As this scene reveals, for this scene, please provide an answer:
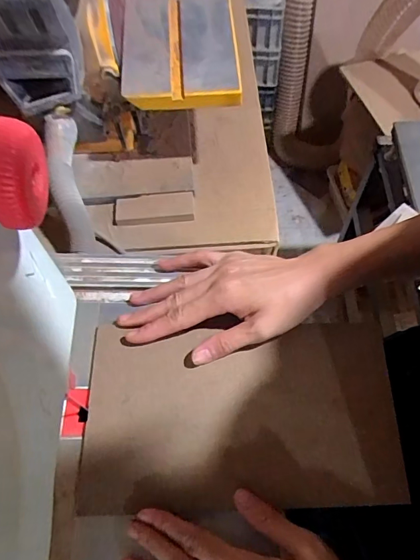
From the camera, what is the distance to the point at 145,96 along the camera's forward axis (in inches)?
22.66

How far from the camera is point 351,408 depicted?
0.310 meters

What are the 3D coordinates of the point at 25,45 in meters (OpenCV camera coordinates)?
(-0.209, -0.263, 0.536)

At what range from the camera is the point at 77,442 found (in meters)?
0.311

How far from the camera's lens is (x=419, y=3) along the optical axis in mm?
1293

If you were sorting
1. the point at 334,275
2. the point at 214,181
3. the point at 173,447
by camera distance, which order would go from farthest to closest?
the point at 214,181, the point at 334,275, the point at 173,447

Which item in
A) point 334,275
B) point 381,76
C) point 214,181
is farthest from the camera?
point 381,76

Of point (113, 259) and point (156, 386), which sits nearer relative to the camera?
point (156, 386)

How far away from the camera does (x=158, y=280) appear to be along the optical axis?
1.267 ft

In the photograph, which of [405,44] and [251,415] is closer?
[251,415]

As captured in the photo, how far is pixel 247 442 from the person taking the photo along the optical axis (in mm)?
300

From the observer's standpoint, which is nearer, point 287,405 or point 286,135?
point 287,405

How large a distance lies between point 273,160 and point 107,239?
1.411 meters

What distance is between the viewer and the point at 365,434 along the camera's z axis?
0.299 metres

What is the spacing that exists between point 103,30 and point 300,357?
502 mm

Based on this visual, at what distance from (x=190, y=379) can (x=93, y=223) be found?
0.365 m

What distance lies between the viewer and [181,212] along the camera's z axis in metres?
0.627

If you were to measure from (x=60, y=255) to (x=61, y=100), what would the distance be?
294 mm

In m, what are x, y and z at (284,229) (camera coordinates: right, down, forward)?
(0.313, -0.197, 1.695)

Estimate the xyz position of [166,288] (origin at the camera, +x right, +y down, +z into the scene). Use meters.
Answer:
(-0.038, 0.010, 0.366)

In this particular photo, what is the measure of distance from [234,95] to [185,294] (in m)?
0.355

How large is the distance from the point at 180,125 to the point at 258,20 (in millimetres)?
1041

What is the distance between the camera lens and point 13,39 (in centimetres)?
53.1
